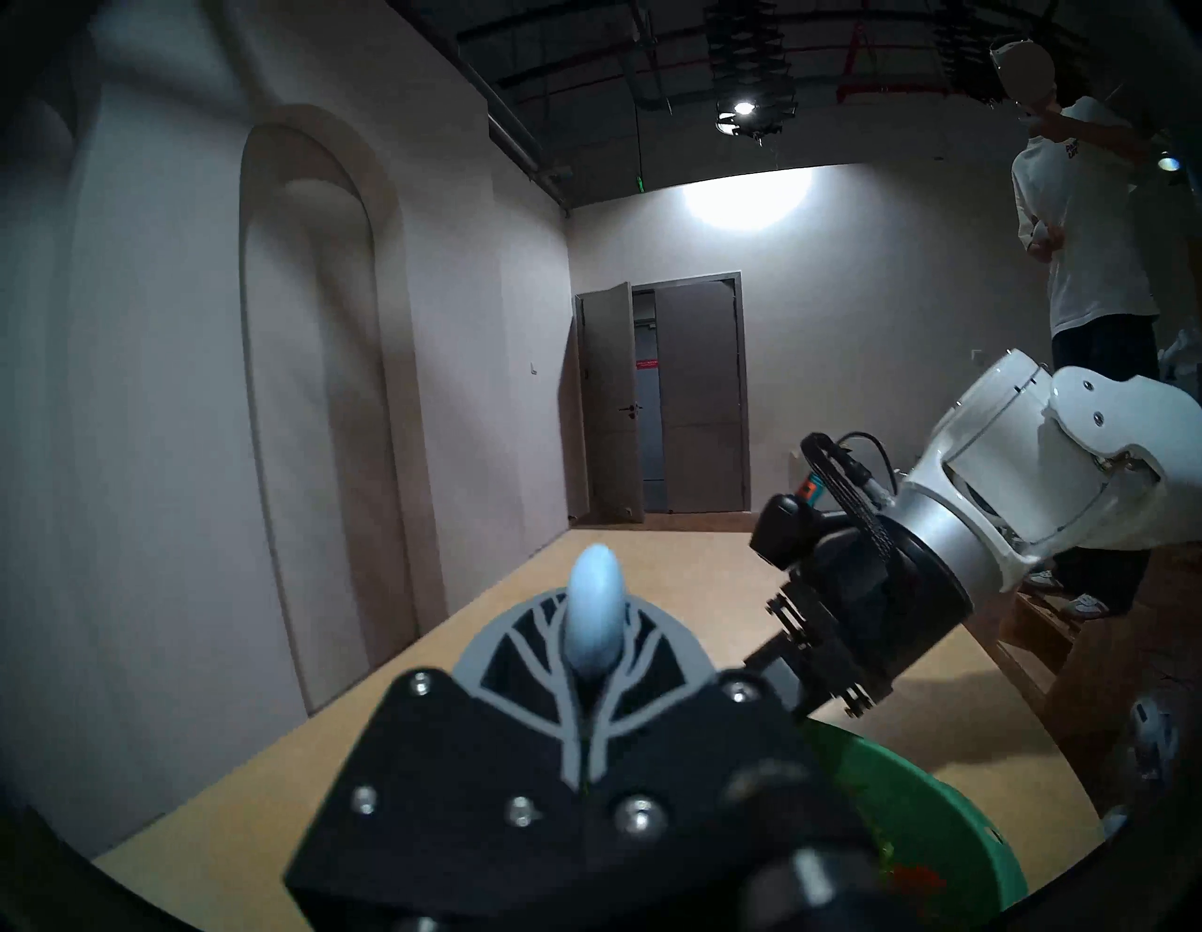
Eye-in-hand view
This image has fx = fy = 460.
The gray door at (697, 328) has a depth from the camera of 166.0 in.
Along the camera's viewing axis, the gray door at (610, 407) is 174.3 in out.
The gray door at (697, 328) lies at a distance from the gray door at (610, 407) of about 43.5 in.
